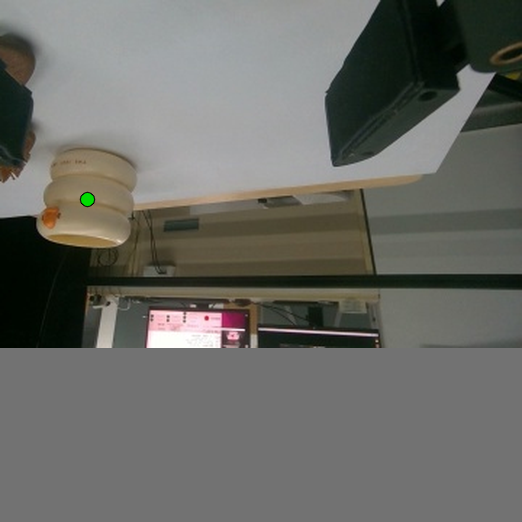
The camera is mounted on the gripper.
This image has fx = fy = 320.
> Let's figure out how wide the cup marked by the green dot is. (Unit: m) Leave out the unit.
0.097
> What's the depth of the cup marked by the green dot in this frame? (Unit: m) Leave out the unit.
0.343
